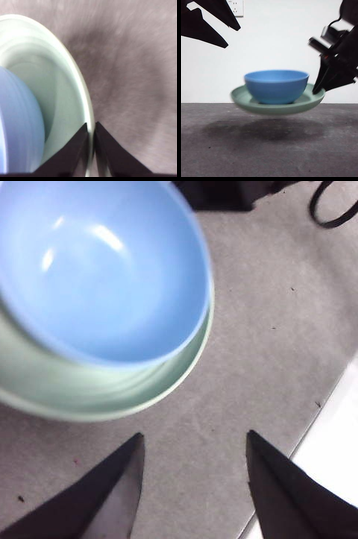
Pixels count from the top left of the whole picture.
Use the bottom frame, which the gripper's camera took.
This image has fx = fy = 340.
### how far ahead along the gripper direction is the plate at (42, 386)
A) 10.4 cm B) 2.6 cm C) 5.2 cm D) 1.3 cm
A

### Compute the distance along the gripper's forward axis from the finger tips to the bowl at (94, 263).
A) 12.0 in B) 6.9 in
B

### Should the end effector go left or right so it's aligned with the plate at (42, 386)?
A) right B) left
B

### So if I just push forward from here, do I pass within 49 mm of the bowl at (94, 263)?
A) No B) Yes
A

